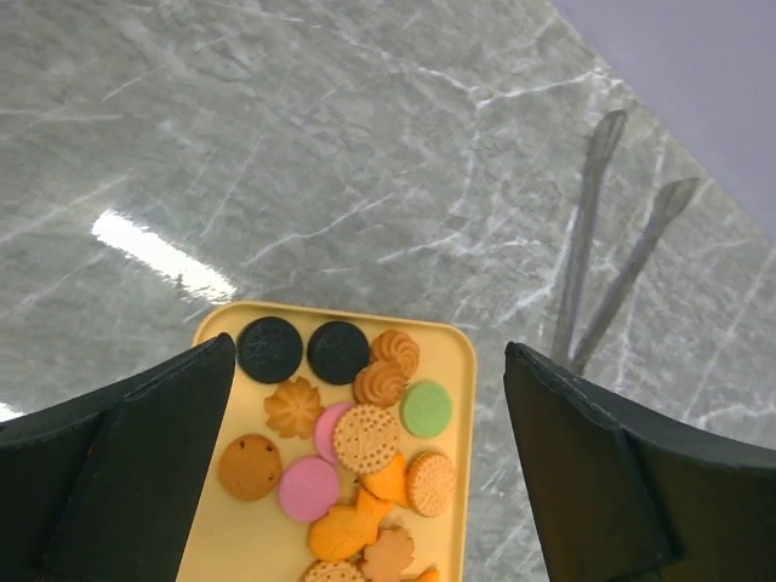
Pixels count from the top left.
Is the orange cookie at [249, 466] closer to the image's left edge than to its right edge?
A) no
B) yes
B) yes
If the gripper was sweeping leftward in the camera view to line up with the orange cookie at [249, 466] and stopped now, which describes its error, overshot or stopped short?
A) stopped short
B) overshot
A) stopped short
